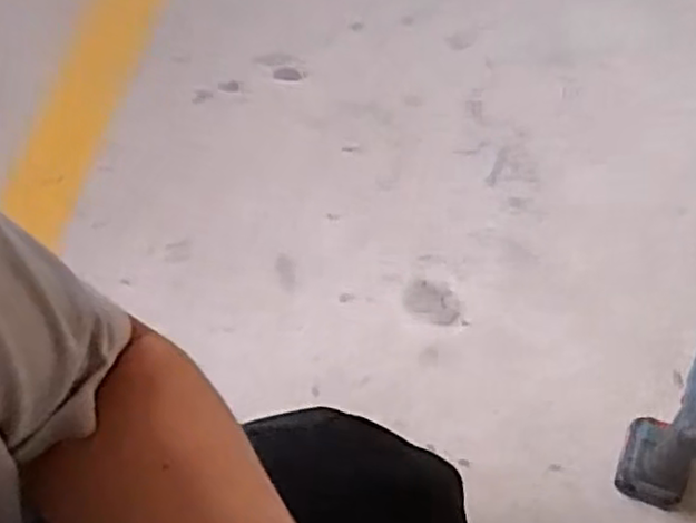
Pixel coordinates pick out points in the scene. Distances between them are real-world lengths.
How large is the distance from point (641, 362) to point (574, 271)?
149 mm

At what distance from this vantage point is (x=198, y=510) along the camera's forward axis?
1.044 ft

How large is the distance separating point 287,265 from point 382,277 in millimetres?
122

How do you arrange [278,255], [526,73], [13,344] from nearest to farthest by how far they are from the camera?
[13,344] < [278,255] < [526,73]

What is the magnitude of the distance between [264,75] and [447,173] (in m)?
0.320

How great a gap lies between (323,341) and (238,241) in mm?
182

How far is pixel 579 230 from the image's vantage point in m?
1.047

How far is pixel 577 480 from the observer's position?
0.868 metres

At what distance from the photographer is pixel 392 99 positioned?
1.195m

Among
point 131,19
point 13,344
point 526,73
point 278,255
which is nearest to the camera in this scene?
point 13,344

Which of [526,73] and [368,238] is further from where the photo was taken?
[526,73]

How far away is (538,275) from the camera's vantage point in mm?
1018

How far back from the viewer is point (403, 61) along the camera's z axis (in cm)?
123.7

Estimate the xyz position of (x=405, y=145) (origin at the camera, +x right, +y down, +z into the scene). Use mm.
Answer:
(84, -160, 1140)

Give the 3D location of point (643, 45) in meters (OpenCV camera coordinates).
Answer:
(0.454, -0.328, 1.232)

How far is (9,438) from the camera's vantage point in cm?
34.1

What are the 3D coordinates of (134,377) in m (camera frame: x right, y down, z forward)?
(-0.097, 0.054, 0.369)

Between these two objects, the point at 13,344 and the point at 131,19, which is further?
the point at 131,19

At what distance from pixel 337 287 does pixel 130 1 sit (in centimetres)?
83.5

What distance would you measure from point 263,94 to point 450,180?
31.6cm

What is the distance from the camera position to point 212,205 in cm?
110.3

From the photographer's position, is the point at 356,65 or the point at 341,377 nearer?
the point at 341,377

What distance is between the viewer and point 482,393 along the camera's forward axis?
0.935m
